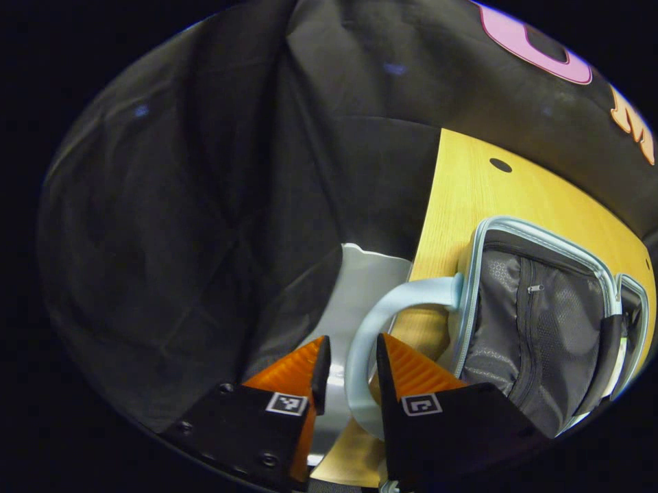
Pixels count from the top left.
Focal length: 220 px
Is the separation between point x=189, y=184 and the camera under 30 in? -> yes
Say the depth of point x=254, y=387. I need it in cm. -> 7.0 cm
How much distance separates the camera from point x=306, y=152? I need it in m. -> 0.527 m
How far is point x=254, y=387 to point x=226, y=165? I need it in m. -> 0.379 m
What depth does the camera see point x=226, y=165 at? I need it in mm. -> 334 mm
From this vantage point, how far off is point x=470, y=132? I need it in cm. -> 38.8 cm
